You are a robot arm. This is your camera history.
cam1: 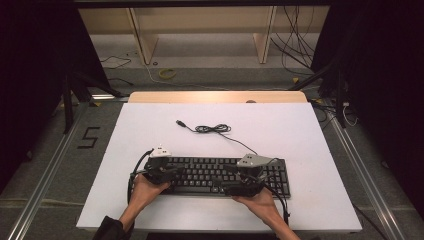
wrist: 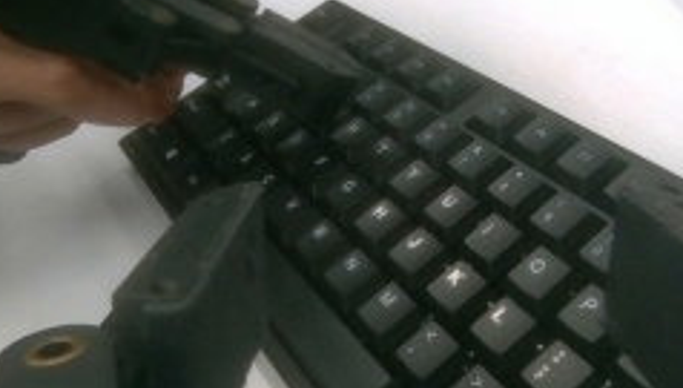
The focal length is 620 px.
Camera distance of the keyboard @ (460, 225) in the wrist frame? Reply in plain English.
The depth is 19.4 centimeters.
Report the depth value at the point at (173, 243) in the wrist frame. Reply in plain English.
Roughly 8.2 centimeters from the viewpoint.
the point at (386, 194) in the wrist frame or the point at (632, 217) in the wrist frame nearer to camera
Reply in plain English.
the point at (632, 217) in the wrist frame
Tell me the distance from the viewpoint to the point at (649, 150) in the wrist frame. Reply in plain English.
I'd estimate 21.7 centimeters.
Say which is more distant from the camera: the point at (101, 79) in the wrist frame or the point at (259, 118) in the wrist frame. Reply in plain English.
The point at (259, 118) in the wrist frame is more distant.
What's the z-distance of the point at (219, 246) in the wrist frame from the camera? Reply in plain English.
Maybe 8.0 centimeters.
